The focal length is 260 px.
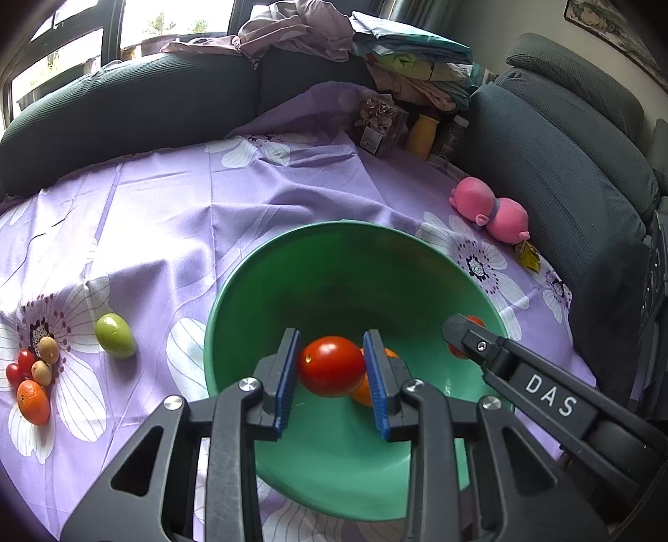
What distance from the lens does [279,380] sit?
0.080 m

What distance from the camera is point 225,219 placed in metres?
0.263

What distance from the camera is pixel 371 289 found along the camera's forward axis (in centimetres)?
23.4

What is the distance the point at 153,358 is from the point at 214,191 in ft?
0.764

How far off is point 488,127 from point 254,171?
60.4 cm

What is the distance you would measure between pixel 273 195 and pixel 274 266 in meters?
0.161

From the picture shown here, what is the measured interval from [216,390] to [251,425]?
4.7 centimetres

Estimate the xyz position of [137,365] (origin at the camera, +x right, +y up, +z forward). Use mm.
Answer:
(-163, -77, 155)

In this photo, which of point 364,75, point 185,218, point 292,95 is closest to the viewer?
point 185,218

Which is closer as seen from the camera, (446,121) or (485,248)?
(485,248)

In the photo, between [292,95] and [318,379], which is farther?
[292,95]

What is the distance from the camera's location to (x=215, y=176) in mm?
328

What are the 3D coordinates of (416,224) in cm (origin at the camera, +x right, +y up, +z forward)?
(10.9, 6.4, 32.7)

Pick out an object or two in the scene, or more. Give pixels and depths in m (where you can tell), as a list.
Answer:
- clear box (378, 121)
- green fruit (114, 335)
- yellow bottle (424, 133): 0.552 m
- pink plush toy (491, 208): 0.410 m
- green bowl (267, 284): 0.182 m
- red tomato (331, 367): 0.104 m

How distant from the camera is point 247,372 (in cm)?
15.7

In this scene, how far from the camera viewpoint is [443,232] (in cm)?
34.6

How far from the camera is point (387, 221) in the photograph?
1.040 ft

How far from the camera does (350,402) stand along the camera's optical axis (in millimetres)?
182
